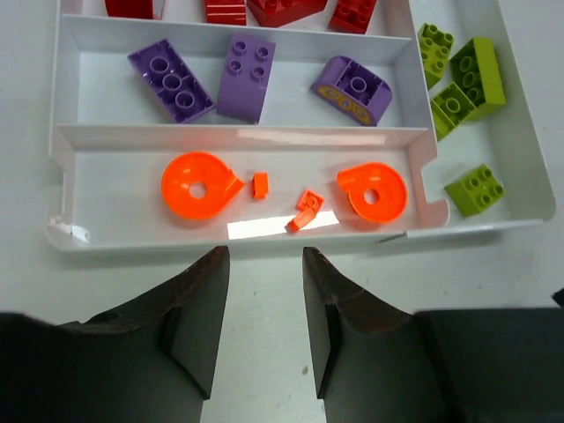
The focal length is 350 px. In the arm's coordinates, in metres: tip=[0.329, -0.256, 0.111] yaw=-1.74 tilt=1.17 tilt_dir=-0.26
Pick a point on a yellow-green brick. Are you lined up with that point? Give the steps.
Yellow-green brick: pixel (474, 66)
Spot straight below the gripper: (246, 276)
Error right in the image ≈ 0.193 m
Error up in the image ≈ 0.181 m
Image right, in the arm's axes = (cos(yaw), sin(yaw)) = (cos(-1.74), sin(-1.74)) = (-0.168, -0.986)
Image up, in the arm's axes = (-sin(yaw), cos(yaw)) = (0.986, -0.168)
Move = error right * image right + error up * image up = 0.193 * (-0.168, -0.986) + 0.181 * (0.986, -0.168) = (0.146, -0.221) m
Target = tip + move = (0.329, -0.256) + (0.146, -0.221) = (0.475, -0.477) m
Distance to move = sqrt(0.146^2 + (-0.221)^2) = 0.265 m
Lined up (within 0.02 m)? 0.265 >= 0.02, so no
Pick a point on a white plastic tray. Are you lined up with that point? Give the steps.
White plastic tray: pixel (115, 141)
Spot straight below the gripper: (246, 276)
Error right in the image ≈ -0.093 m
Error up in the image ≈ 0.090 m
Image right, in the arm's axes = (cos(yaw), sin(yaw)) = (cos(-1.74), sin(-1.74)) = (-0.168, -0.986)
Image up, in the arm's axes = (-sin(yaw), cos(yaw)) = (0.986, -0.168)
Move = error right * image right + error up * image up = -0.093 * (-0.168, -0.986) + 0.090 * (0.986, -0.168) = (0.104, 0.077) m
Target = tip + move = (0.329, -0.256) + (0.104, 0.077) = (0.433, -0.179) m
Distance to move = sqrt(0.104^2 + 0.077^2) = 0.129 m
Lined up (within 0.02 m)? 0.129 >= 0.02, so no
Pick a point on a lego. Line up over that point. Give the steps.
Lego: pixel (477, 191)
Spot straight below the gripper: (246, 276)
Error right in the image ≈ 0.183 m
Error up in the image ≈ 0.068 m
Image right, in the arm's axes = (cos(yaw), sin(yaw)) = (cos(-1.74), sin(-1.74)) = (-0.168, -0.986)
Image up, in the arm's axes = (-sin(yaw), cos(yaw)) = (0.986, -0.168)
Move = error right * image right + error up * image up = 0.183 * (-0.168, -0.986) + 0.068 * (0.986, -0.168) = (0.036, -0.192) m
Target = tip + move = (0.329, -0.256) + (0.036, -0.192) = (0.365, -0.448) m
Distance to move = sqrt(0.036^2 + (-0.192)^2) = 0.195 m
Lined up already (within 0.02 m)? 0.195 >= 0.02, so no
